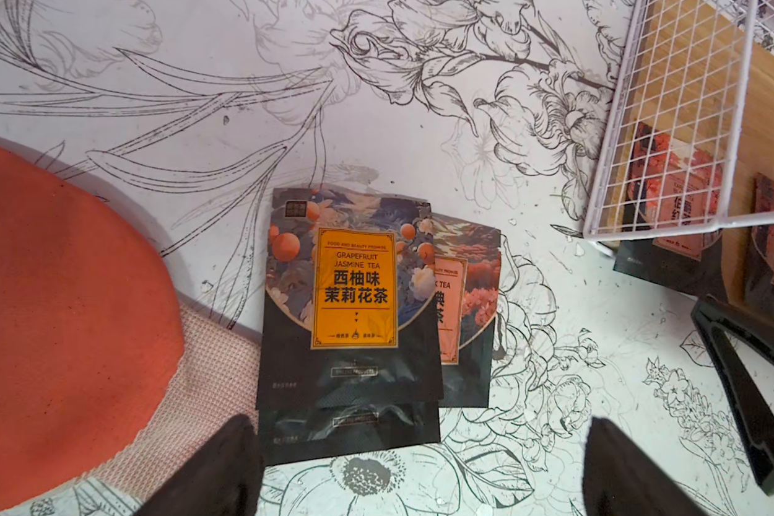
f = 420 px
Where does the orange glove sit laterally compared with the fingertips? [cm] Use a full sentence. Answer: Measured sideways from the fingers, the position of the orange glove is 14.8 centimeters to the left.
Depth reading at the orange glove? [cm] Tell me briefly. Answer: The depth of the orange glove is 15.1 centimeters.
